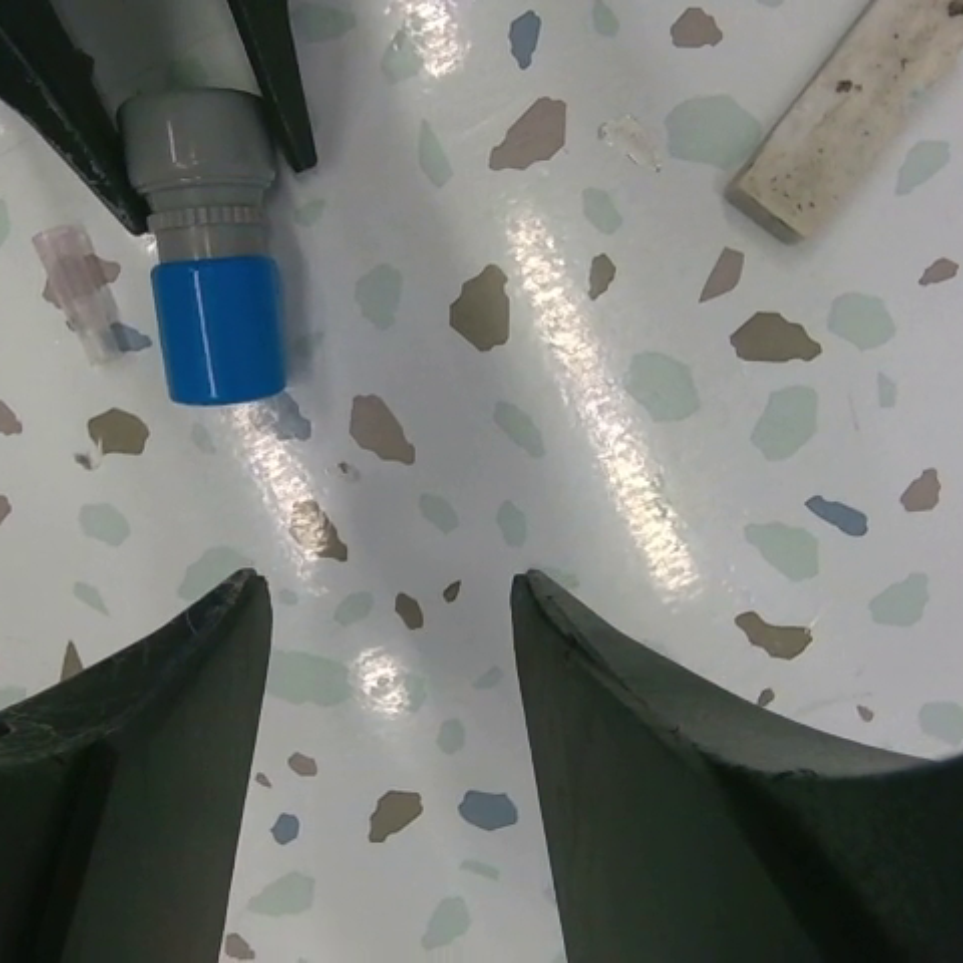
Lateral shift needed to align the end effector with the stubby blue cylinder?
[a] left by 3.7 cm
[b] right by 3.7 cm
[a]
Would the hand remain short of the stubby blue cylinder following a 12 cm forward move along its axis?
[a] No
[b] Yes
[a]
